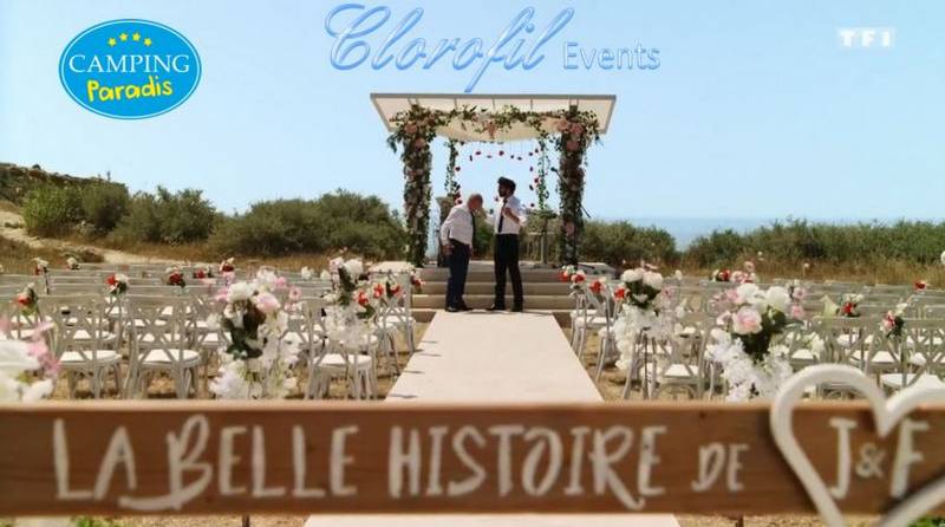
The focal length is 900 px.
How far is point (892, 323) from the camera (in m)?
5.760
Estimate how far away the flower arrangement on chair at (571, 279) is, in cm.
899.2
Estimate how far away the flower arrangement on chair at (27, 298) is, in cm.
606.6
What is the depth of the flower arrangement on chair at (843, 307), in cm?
598.0
